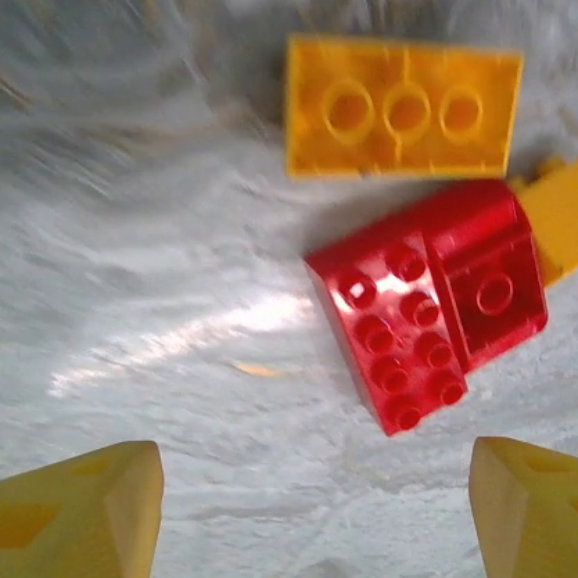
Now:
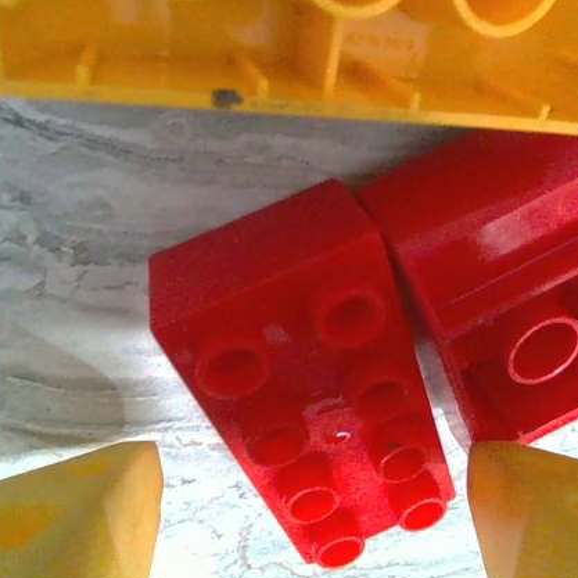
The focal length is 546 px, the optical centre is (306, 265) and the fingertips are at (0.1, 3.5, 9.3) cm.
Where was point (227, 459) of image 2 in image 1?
[337, 384]
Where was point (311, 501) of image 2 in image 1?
[398, 384]
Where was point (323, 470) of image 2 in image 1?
[403, 364]
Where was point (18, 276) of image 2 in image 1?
[243, 271]
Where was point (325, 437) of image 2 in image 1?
[401, 338]
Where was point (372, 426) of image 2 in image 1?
[424, 332]
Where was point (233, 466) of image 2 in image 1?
[340, 389]
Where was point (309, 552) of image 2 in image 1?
[393, 417]
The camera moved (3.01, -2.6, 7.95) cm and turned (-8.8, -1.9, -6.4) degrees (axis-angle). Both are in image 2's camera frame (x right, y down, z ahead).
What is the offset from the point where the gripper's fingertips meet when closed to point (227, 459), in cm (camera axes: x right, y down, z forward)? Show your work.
Same point in image 1: (337, 384)
Lens distortion: small
With the camera's turn undone = (337, 384) rotated by (8.8, 1.9, 6.4) degrees = (346, 302)
Disparity in y = 302 - 459 = -157 px
Pixels from centre = 302 - 265 = 37 px
Depth = (focal length × move down - pixels from centre × move ahead) / disparity = (546 × (-2.6) - 37 × 7.95) / (-157) = (-1419.6 - 294.15) / (-157) = -1713.75 / (-157) = 10.9 cm
Right of the camera = (x - centre x) × depth / focal length = (227 - 306) × 10.9 / 546 = -1.6 cm
Down from the camera = (y - centre y) × depth / focal length = (459 - 265) × 10.9 / 546 = 3.9 cm
Offset = (right, down, depth) - fingertips = (-1.6, 3.9, 10.9) - (0.1, 3.5, 9.3) = (-1.7, 0.4, 1.6) cm
Between the fingers? maybe
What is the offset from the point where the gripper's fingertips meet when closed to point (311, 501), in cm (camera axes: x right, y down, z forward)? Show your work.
Same point in image 1: (398, 384)
Lens distortion: small
With the camera's turn undone = (398, 384) rotated by (8.8, 1.9, 6.4) degrees = (405, 309)
Disparity in y = 309 - 501 = -192 px
Pixels from centre = 309 - 265 = 44 px
Depth = (focal length × move down - pixels from centre × move ahead) / disparity = (546 × (-2.6) - 44 × 7.95) / (-192) = (-1419.6 - 349.8) / (-192) = -1769.4 / (-192) = 9.2 cm
Right of the camera = (x - centre x) × depth / focal length = (311 - 306) × 9.2 / 546 = 0.1 cm
Down from the camera = (y - centre y) × depth / focal length = (501 - 265) × 9.2 / 546 = 4.0 cm
Offset = (right, down, depth) - fingertips = (0.1, 4.0, 9.2) - (0.1, 3.5, 9.3) = (0.0, 0.5, -0.1) cm
Between the fingers? yes
